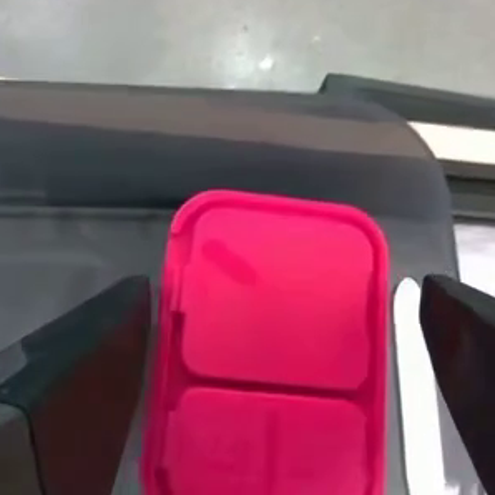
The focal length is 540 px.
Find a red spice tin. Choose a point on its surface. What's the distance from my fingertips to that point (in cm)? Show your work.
Where the fingertips would meet: at (288, 298), depth: about 11.0 cm
Red spice tin: at (269, 339), depth: about 10.1 cm
Forward = object depth - fingertip depth = 10.1 - 11.0 = -0.9 cm
Right of the fingertips: about -0.4 cm
Down from the fingertips: about 0.6 cm
Total distance = sqrt(forward^2 + right^2 + down^2) = sqrt((-0.9)^2 + (-0.4)^2 + 0.6^2) = 1.2 cm
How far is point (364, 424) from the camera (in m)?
0.100
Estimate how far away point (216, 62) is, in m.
1.122
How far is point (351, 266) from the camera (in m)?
0.107
